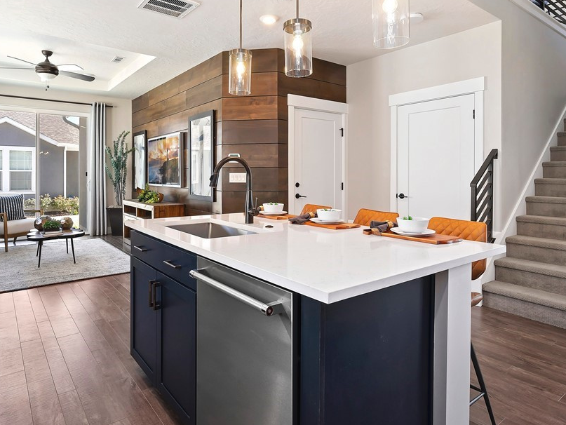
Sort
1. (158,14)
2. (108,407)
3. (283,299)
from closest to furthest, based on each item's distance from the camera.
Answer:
(283,299), (108,407), (158,14)

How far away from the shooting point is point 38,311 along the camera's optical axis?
3.25 meters

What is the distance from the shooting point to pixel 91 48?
16.2ft

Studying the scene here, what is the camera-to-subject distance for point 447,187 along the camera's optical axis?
4.13 metres

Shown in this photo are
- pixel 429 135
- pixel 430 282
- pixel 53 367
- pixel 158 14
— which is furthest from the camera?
pixel 429 135

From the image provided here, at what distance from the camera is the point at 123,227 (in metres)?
6.85

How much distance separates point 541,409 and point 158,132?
5840mm

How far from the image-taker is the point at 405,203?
4504 millimetres

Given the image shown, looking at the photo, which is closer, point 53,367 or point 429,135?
point 53,367

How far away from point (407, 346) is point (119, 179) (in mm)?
6989

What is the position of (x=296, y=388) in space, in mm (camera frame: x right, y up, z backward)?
(35, -496, -1112)

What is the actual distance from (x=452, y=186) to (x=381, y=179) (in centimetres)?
88

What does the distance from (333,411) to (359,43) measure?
13.1ft

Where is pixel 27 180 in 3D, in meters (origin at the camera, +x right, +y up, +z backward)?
(-4.78, 0.60, -6.82)

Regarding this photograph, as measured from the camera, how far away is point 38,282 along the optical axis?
13.2 feet

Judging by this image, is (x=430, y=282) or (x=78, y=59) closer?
(x=430, y=282)

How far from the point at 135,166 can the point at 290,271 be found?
6900 millimetres

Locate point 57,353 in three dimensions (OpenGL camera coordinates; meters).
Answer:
(-1.51, -0.94, -2.52)

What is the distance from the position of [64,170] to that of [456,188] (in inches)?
272

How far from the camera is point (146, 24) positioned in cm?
361

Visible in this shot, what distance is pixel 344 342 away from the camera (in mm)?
1103

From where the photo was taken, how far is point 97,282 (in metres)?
4.11

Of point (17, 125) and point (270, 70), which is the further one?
point (17, 125)
